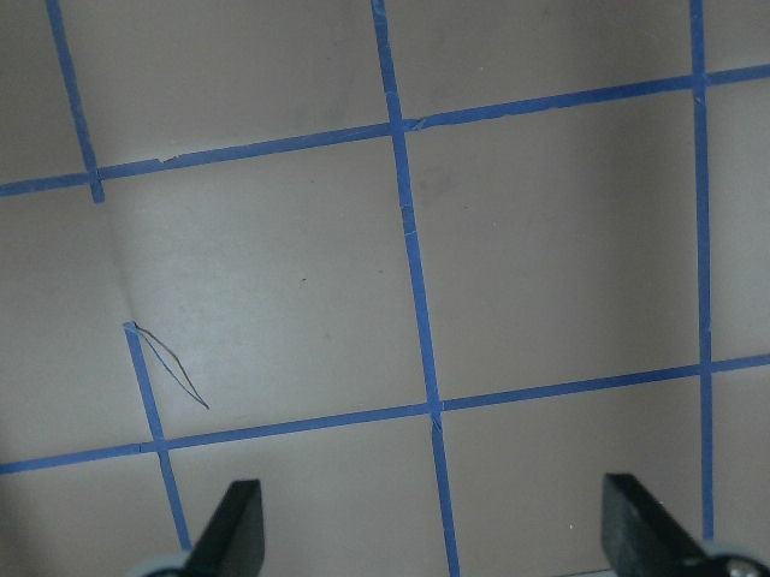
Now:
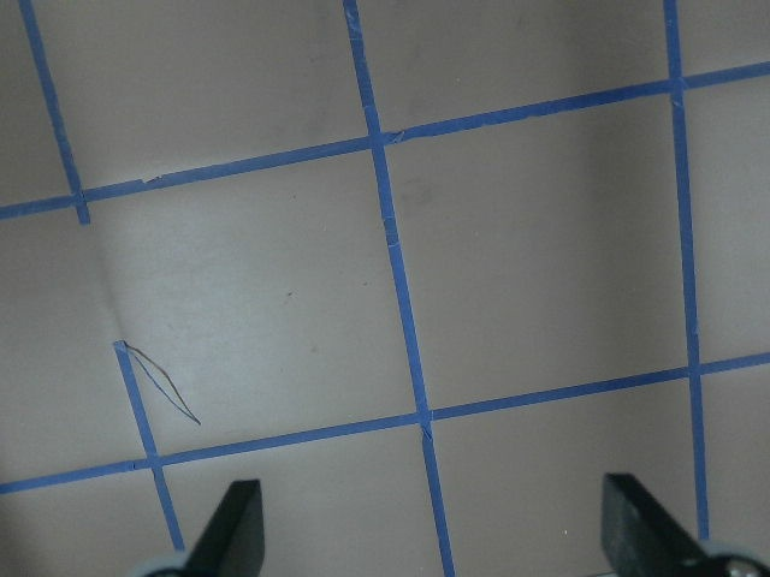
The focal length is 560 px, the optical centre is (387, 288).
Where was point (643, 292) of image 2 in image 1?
[657, 288]
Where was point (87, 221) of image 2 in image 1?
[101, 200]
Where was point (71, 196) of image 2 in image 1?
[86, 173]
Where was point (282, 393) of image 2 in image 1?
[292, 380]
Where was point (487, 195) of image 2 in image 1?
[506, 186]
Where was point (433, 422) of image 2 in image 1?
[443, 413]
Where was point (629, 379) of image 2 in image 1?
[641, 375]
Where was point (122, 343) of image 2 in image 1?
[132, 324]
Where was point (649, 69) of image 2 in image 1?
[672, 63]
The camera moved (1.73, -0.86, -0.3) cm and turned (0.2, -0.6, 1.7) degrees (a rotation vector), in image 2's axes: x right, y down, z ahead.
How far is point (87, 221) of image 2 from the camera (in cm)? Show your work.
Same point in image 1: (101, 200)
Lens distortion: small
Without the rotation = (101, 200) rotated by (-0.2, 0.6, -1.7) degrees = (106, 211)
Disparity in x = 106 − 87 = 19 px
Pixels from centre = 106 − 387 = -281 px
Depth = (focal length × move right − pixels from centre × move ahead) ÷ disparity = (560 × 1.73 − (-281) × (-0.3)) ÷ 19 = (968.8 − 84.3) ÷ 19 = 884.5 ÷ 19 = 46.6 cm
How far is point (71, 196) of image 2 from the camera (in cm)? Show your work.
Same point in image 1: (86, 173)
Lens distortion: small
Without the rotation = (86, 173) rotated by (-0.2, 0.6, -1.7) degrees = (90, 185)
Disparity in x = 90 − 71 = 19 px
Pixels from centre = 90 − 387 = -297 px
Depth = (focal length × move right − pixels from centre × move ahead) ÷ disparity = (560 × 1.73 − (-297) × (-0.3)) ÷ 19 = (968.8 − 89.1) ÷ 19 = 879.7 ÷ 19 = 46.3 cm
